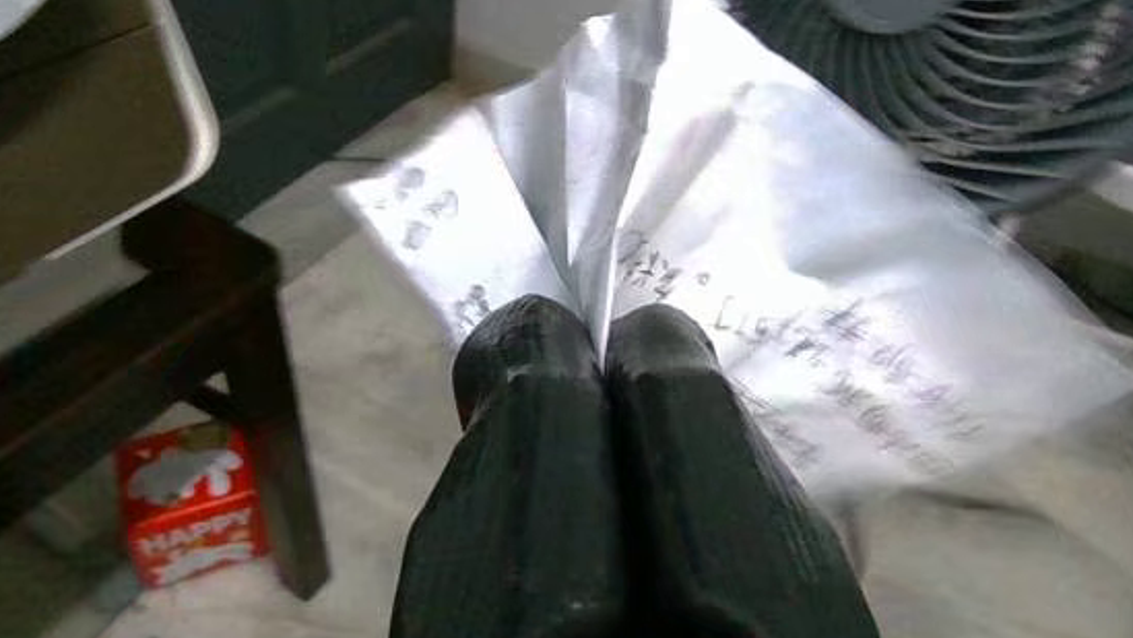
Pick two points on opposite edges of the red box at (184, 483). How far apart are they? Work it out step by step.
True size ≈ 14.7 cm
Opposite edges: (173, 432), (203, 571)
Size in pixels = √((203 − 173)² + (571 − 432)²) = 142 px
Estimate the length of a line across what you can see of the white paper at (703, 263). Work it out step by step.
True size ≈ 8.4 cm
Opposite edges: (507, 93), (948, 475)
Size in pixels = √((948 − 507)² + (475 − 93)²) = 583 px
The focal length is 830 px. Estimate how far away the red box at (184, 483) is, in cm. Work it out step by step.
Depth = focal length × true size ÷ size in pixels = 830 × 14.7 ÷ 142 = 85.9 cm
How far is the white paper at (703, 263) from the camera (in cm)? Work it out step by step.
Depth = focal length × true size ÷ size in pixels = 830 × 8.4 ÷ 583 = 12.0 cm
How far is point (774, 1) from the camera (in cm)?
42.3
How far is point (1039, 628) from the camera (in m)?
0.881
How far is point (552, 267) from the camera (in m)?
0.113
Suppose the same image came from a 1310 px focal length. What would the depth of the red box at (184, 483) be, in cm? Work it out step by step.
Depth = focal length × true size ÷ size in pixels = 1310 × 14.7 ÷ 142 = 135.6 cm
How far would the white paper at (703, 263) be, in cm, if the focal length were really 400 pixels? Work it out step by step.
Depth = focal length × true size ÷ size in pixels = 400 × 8.4 ÷ 583 = 5.8 cm
